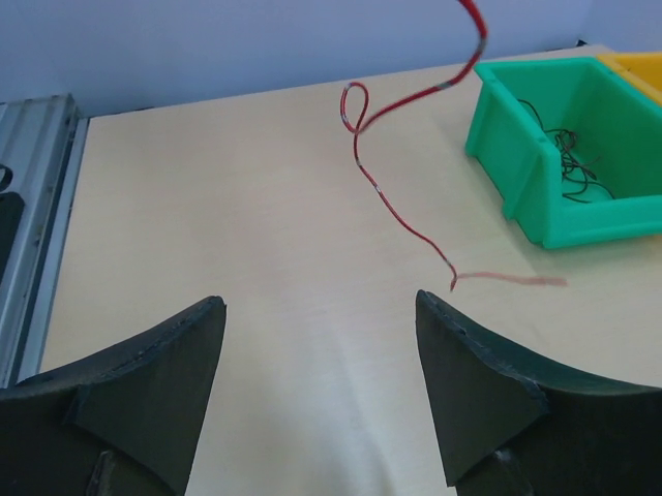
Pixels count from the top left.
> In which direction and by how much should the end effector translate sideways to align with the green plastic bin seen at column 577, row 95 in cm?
24.3 right
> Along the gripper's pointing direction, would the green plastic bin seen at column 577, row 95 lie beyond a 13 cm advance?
yes
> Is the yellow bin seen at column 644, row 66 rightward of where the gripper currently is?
yes
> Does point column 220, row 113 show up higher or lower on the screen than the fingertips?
higher
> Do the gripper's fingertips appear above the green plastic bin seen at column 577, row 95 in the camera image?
no
